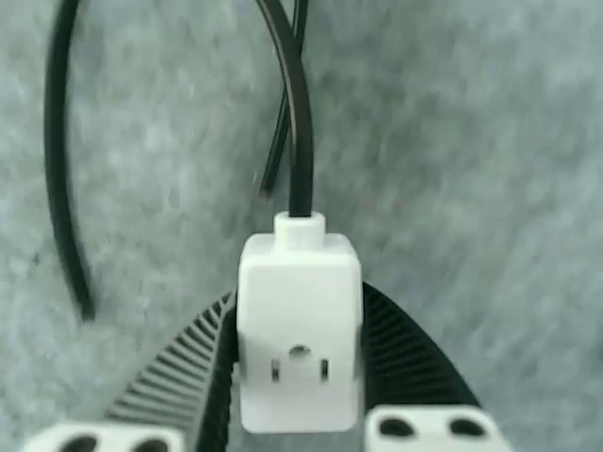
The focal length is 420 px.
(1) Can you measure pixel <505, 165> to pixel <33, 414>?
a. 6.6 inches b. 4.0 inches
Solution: a
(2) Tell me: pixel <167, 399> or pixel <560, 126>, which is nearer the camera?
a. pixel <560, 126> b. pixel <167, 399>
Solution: b
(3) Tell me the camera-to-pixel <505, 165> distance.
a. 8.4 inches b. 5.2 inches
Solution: b
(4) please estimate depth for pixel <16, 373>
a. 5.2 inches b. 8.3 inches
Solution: a
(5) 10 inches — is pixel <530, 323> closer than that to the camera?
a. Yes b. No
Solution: a
